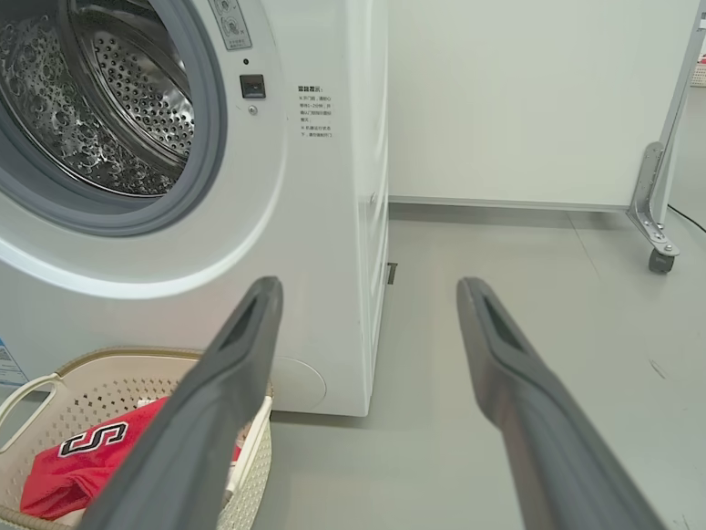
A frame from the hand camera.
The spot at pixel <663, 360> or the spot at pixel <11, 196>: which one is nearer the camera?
Looks like the spot at pixel <11, 196>.
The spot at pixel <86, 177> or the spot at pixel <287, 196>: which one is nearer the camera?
Looks like the spot at pixel <287, 196>.
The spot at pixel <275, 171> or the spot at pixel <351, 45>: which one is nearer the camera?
Looks like the spot at pixel <351, 45>.
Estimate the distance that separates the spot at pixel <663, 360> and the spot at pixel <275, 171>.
Close to 0.707 m.
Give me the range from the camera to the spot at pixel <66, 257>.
Approximately 0.541 m.
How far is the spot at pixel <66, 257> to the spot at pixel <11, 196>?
~0.089 m
